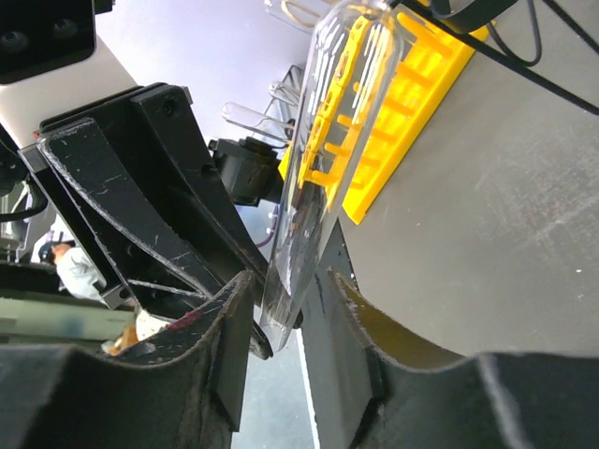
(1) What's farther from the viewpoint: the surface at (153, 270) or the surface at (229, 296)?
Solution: surface at (153, 270)
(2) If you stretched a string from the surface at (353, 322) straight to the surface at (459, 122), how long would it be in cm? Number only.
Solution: 30.7
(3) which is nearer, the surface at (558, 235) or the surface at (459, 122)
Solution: surface at (558, 235)
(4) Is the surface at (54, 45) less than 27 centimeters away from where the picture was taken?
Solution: yes
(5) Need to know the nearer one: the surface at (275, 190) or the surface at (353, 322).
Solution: surface at (353, 322)
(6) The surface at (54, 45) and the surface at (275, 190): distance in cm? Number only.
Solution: 36.8
